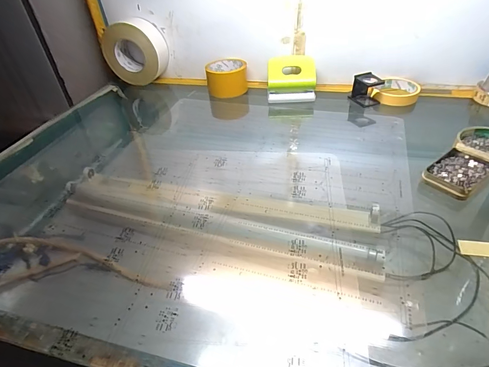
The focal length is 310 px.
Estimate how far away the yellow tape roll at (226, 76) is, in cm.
70.9
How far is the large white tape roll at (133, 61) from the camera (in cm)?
74.7
